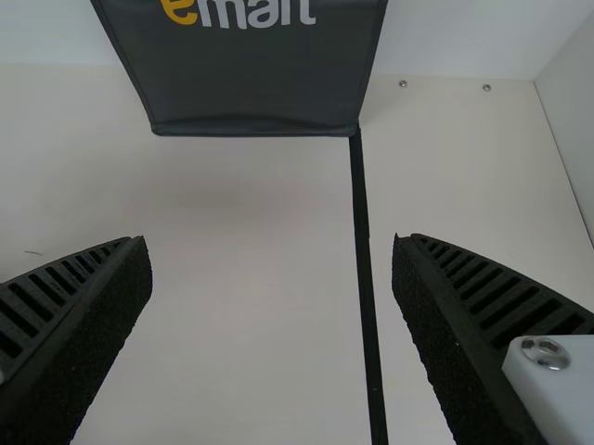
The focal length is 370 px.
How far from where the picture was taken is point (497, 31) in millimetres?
527

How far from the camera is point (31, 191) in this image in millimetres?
479

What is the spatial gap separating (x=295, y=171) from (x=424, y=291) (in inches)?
16.92

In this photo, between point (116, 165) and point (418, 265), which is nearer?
point (418, 265)

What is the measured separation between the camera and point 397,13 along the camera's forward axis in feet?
1.65

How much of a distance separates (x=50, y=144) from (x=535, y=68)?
754mm

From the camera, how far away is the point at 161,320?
0.41 m

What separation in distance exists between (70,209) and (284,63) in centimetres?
33.1

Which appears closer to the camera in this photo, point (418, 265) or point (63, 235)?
point (418, 265)

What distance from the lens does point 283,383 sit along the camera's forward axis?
393mm

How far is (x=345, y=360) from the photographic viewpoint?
1.333 feet

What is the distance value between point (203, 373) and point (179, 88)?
337mm

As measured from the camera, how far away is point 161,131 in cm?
51.9

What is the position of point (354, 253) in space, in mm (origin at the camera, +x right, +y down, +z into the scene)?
(71, 40, 461)

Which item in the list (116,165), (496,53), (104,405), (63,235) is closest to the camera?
(104,405)

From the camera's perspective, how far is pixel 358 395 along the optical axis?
39.1 centimetres

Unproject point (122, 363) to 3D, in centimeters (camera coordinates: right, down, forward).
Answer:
(-19.0, 15.4, 39.3)

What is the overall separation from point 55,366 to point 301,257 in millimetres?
392

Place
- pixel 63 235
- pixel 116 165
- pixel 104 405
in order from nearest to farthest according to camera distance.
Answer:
1. pixel 104 405
2. pixel 63 235
3. pixel 116 165

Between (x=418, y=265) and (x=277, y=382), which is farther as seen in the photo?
(x=277, y=382)

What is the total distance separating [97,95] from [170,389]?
0.44 metres

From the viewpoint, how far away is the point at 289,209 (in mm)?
483

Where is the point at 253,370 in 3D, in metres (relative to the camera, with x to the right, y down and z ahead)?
(-0.048, 0.162, 0.397)
